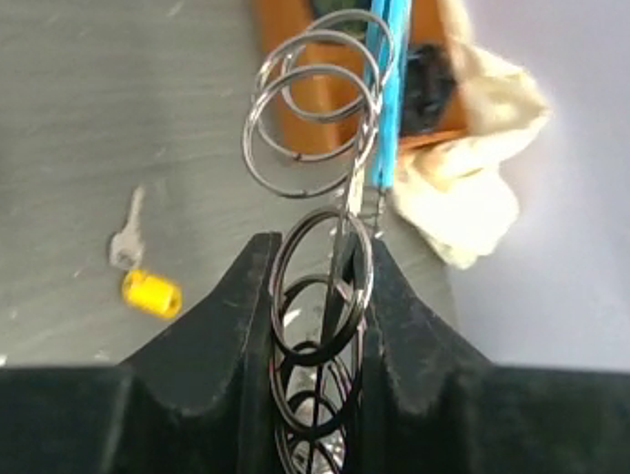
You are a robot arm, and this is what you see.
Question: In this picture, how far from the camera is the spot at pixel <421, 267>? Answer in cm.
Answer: approx. 74.0 cm

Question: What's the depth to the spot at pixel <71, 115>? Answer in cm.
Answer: approx. 42.4 cm

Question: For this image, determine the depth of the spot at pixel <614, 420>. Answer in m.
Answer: approx. 0.034 m

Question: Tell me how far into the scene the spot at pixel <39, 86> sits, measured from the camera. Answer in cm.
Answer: approx. 40.8 cm

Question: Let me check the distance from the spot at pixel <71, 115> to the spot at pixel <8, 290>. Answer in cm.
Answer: approx. 11.1 cm

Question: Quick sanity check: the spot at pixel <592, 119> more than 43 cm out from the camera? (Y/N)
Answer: Y

